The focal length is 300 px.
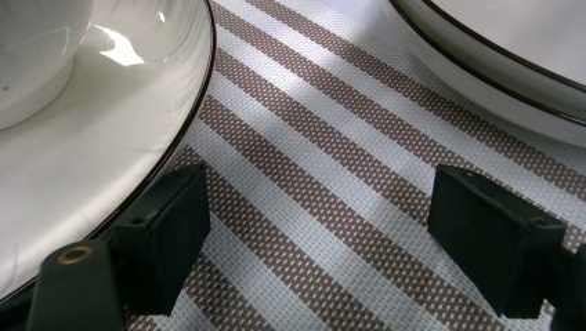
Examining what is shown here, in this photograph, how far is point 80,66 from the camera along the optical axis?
0.127 meters

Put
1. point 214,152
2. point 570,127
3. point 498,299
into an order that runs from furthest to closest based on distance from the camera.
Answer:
point 214,152 > point 570,127 > point 498,299

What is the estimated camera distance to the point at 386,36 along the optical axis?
5.82 inches

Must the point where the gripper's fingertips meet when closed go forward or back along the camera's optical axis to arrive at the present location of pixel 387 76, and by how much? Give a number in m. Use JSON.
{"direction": "forward", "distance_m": 0.021}

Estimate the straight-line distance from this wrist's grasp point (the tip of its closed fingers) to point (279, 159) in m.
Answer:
0.018

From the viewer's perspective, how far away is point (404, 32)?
11.2 centimetres

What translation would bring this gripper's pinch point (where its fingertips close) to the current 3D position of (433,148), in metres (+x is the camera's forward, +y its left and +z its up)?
(0.003, -0.045, 0.014)

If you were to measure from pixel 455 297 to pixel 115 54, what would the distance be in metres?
0.161

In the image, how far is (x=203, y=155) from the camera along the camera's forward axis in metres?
0.115

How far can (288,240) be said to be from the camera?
0.099 meters

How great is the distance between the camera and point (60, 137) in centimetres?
11.0

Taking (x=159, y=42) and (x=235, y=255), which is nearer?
(x=235, y=255)

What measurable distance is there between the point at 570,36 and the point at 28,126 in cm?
23.6

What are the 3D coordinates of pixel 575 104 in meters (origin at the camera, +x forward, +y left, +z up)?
(0.082, -0.078, 0.017)

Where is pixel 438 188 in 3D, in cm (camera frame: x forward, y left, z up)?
(8.2, -4.0, -0.6)

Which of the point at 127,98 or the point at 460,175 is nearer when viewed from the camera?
the point at 460,175

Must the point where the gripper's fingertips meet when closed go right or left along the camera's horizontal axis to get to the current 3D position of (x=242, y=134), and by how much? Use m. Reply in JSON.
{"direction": "left", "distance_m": 0.030}

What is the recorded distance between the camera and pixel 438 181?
0.082 metres

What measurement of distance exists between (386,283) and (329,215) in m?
0.027

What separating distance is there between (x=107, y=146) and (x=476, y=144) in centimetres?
13.9

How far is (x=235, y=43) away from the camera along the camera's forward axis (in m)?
0.146

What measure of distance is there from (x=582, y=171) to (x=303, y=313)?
11.5 centimetres

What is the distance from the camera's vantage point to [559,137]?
0.094 m

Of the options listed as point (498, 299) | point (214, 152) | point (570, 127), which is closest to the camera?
point (498, 299)

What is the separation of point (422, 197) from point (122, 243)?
9.3cm

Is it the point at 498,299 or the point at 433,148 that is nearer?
the point at 498,299

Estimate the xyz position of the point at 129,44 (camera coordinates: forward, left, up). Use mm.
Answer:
(133, 73, 54)
